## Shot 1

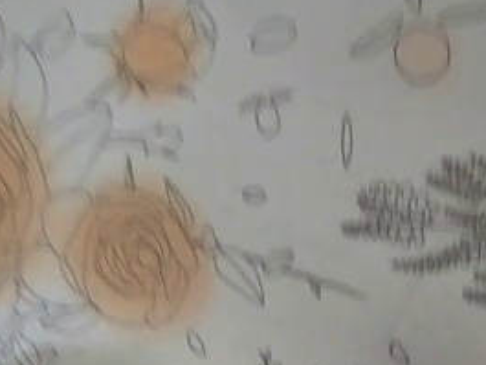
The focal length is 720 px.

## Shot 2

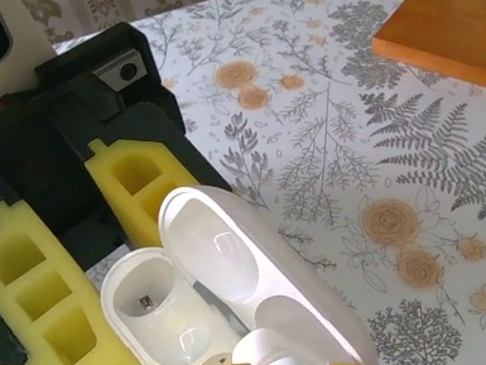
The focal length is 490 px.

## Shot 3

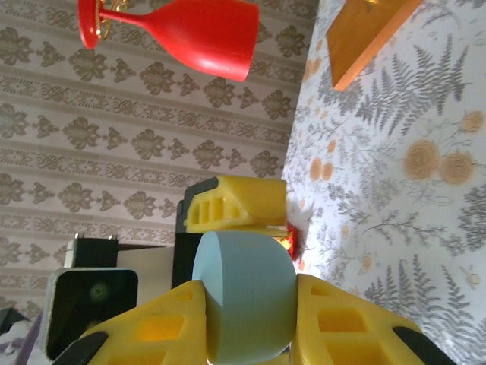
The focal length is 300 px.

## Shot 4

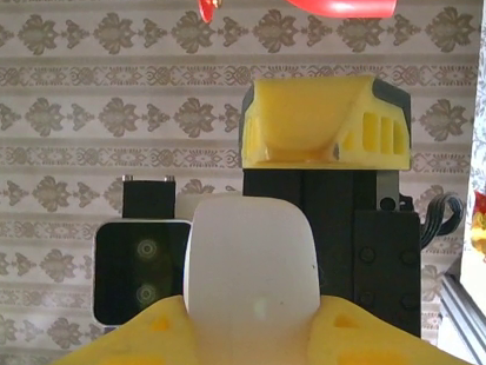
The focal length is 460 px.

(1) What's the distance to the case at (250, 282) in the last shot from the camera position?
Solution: I'd say 0.086 metres.
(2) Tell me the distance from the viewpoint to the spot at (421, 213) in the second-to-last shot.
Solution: Estimated at 0.281 metres.
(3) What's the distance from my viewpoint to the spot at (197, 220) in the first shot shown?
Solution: Roughly 0.131 metres.
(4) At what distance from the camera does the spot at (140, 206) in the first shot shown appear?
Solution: About 0.136 metres from the camera.
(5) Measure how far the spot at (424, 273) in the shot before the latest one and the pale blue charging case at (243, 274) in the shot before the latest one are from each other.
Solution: I'd say 0.257 metres.
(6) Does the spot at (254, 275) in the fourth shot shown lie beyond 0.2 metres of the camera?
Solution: no
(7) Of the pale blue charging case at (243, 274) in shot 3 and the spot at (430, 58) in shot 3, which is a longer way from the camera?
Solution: I think the spot at (430, 58) in shot 3.
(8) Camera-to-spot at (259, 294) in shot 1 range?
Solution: Approximately 0.127 metres.
